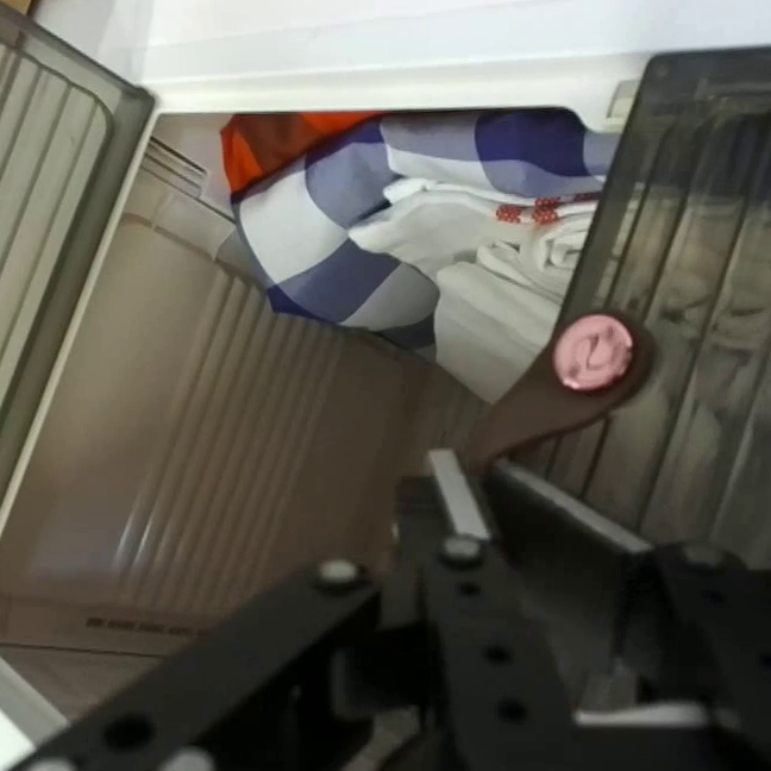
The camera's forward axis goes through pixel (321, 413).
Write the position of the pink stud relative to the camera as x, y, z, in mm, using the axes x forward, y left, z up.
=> [158, -50, 11]
